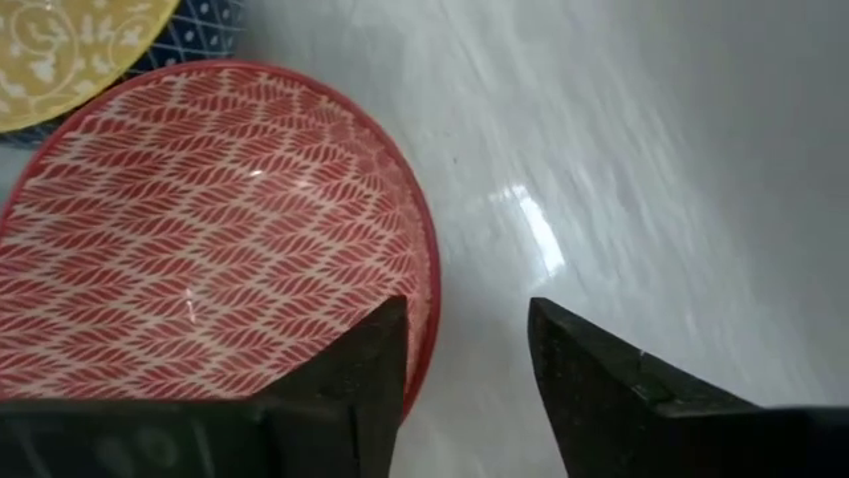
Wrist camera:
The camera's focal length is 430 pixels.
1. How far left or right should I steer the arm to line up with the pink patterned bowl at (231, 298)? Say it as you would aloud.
Left by eight centimetres
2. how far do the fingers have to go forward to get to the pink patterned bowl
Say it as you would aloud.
Four centimetres
